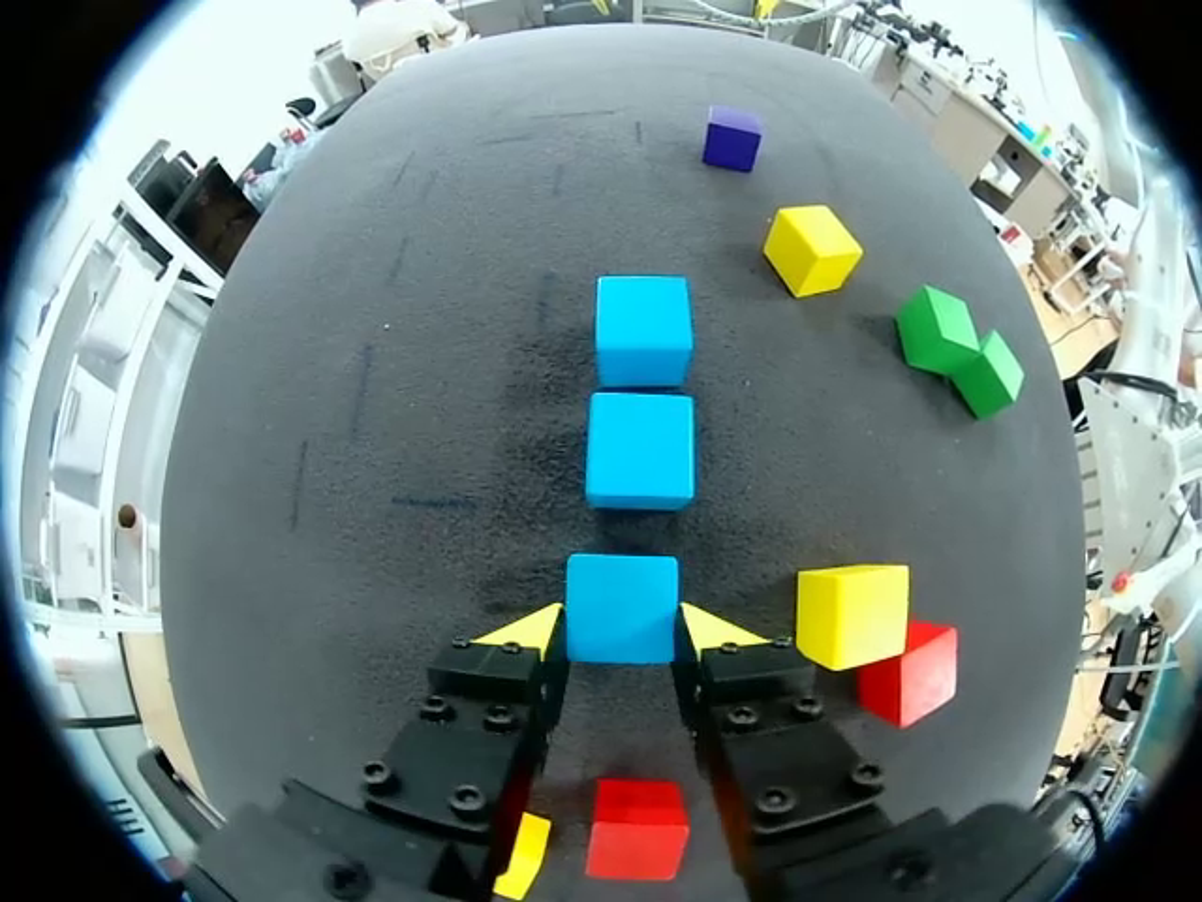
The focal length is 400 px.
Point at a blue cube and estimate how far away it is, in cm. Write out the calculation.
Position in the image: (645, 318)
Edge pixels: (596, 331), (692, 331)
Span in the image = 692 − 596 = 96 px
True span ≈ 3.0 cm
Distance from the camera = focal length × true span ÷ span in the image = 400 × 3.0 ÷ 96 = 12.5 cm
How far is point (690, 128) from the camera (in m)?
0.194
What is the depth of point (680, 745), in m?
0.116
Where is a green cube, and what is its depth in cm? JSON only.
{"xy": [936, 329], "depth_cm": 12.6}
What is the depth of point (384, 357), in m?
0.152
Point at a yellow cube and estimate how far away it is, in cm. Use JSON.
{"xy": [853, 609], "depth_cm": 9.9}
